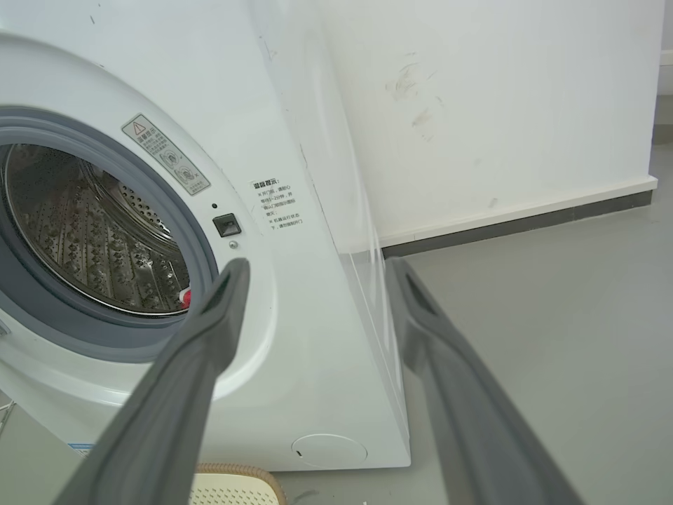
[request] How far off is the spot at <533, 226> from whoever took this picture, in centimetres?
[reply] Somewhere near 95.3 centimetres.
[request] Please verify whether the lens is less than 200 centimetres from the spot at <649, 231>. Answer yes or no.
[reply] yes
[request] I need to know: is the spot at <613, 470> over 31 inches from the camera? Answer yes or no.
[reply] no
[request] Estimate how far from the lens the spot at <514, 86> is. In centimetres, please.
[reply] Around 76.6 centimetres.
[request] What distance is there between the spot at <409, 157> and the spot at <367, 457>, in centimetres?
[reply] I'd say 66.4 centimetres.
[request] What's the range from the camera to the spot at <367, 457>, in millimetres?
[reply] Around 533 millimetres.
